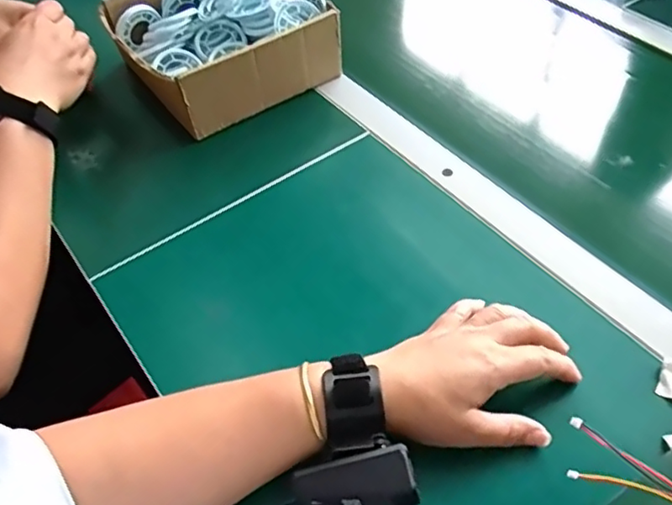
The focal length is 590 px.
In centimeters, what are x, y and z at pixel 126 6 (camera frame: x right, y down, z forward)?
(-23.0, -27.0, 67.9)

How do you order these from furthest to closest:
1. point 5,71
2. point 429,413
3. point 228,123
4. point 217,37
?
point 217,37 → point 228,123 → point 5,71 → point 429,413

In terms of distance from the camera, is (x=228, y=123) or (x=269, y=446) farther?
(x=228, y=123)

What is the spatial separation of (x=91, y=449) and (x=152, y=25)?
0.509m

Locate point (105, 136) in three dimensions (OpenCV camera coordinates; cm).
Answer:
(-26.4, -13.2, 70.1)

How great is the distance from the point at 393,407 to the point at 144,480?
15.0 centimetres

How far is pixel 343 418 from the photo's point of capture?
34.4cm

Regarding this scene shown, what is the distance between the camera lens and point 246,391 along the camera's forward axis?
0.358 metres

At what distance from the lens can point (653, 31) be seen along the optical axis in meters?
0.817

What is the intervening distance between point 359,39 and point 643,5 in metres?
1.431

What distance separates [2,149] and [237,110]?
0.219m

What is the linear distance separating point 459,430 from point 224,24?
0.531 metres

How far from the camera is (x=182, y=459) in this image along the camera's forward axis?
0.346 metres

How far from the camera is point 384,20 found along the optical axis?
2.120 meters

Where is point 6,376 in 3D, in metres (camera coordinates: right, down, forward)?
(-0.260, 0.098, 0.477)

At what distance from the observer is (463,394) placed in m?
0.354

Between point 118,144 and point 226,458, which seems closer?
point 226,458

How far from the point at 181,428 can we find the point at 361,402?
10.7cm

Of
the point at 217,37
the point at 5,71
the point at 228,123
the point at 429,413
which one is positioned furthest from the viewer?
the point at 217,37

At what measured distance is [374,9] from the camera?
206.8cm

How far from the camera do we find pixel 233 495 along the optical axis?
1.173ft

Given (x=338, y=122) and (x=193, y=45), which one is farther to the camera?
(x=193, y=45)

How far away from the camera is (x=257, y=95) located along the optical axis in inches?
24.52
